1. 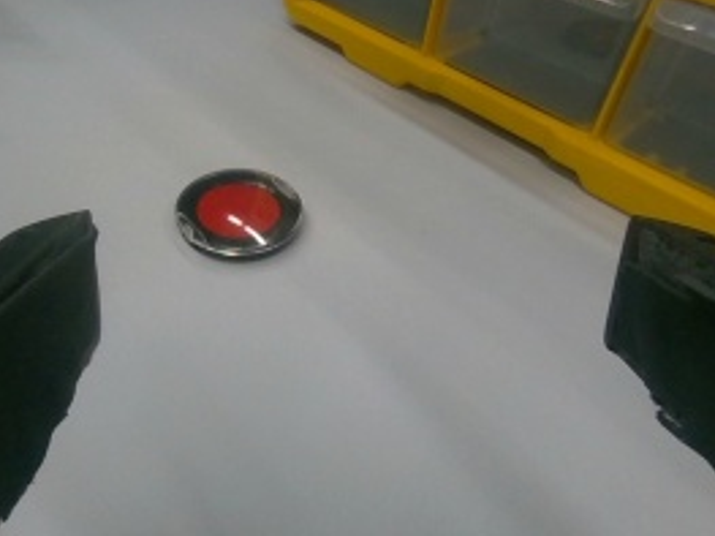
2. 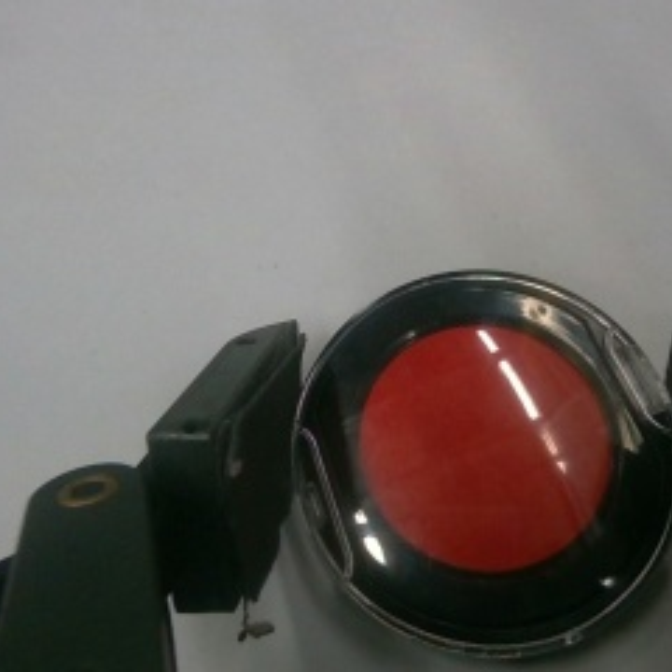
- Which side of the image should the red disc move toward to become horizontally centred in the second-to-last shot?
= right
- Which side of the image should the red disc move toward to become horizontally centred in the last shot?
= left
